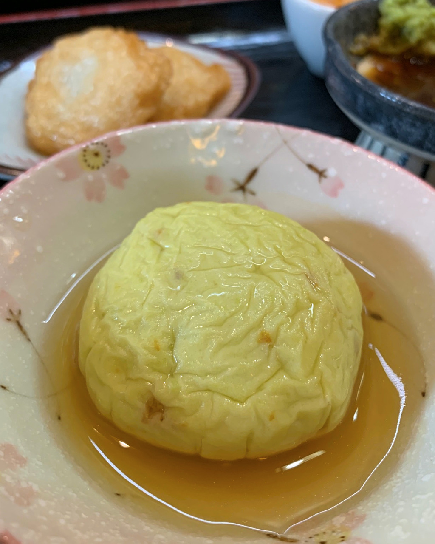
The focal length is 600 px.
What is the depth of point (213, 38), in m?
0.329
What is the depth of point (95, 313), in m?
0.159
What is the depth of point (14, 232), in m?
0.161
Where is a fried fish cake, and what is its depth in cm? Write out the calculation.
Location: (93, 88)
Opposite edges: (25, 123), (160, 53)
Size in the image = √((160 − 25)² + (123 − 53)²) = 152 px
Physical size ≈ 6.0 cm
Depth = focal length × physical size ÷ size in the image = 600 × 6.0 ÷ 152 = 23.7 cm
